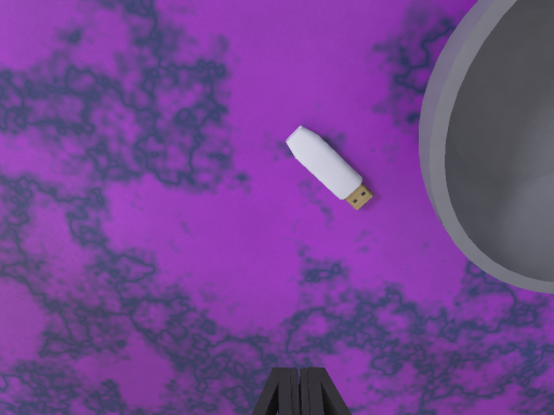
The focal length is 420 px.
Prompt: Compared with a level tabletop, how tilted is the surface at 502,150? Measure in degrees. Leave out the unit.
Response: 0

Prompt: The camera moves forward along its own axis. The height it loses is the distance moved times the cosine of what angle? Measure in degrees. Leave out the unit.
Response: 24

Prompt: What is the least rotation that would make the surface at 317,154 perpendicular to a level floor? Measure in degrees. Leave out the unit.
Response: 89

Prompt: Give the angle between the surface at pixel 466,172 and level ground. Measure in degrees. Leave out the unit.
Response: 50

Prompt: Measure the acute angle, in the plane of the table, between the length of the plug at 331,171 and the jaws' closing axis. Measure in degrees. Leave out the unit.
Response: 44

